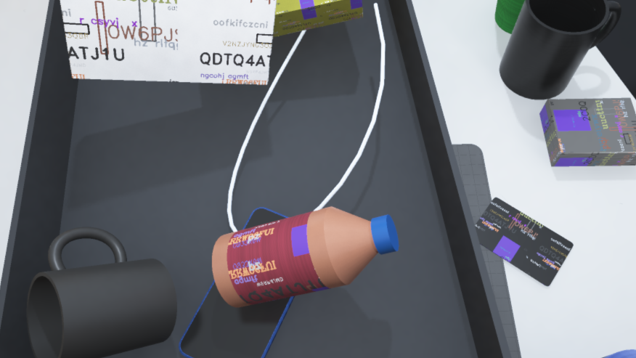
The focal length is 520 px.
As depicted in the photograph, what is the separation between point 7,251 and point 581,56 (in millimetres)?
573

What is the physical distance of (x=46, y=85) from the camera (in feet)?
1.79

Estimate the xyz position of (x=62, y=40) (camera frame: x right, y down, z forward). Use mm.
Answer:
(-292, -159, 600)

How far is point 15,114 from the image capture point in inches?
24.24

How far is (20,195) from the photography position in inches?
18.75

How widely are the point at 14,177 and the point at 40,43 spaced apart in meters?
0.19

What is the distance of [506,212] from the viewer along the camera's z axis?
0.53 metres

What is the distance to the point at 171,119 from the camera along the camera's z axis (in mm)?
595

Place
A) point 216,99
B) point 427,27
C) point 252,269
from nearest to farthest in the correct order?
point 252,269 < point 216,99 < point 427,27

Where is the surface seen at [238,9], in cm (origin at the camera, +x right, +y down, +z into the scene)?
(-7.3, -15.4, 47.8)

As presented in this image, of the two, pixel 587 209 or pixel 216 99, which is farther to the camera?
pixel 216 99

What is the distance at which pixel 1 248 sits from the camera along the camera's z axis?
0.54 m

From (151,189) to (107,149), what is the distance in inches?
3.02

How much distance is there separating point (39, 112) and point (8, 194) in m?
0.11

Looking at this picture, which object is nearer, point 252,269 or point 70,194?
point 252,269

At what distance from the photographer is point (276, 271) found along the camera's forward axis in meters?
0.42

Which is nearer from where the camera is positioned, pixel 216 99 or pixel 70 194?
pixel 70 194

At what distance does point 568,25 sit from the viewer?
1.884 ft

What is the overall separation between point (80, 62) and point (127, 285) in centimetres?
21.1

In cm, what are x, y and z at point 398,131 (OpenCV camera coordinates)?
(8.9, -5.2, 57.3)

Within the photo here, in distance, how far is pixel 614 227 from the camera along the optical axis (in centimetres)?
51.5

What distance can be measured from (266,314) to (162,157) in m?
0.21

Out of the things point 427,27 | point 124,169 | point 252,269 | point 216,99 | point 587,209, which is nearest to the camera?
point 252,269
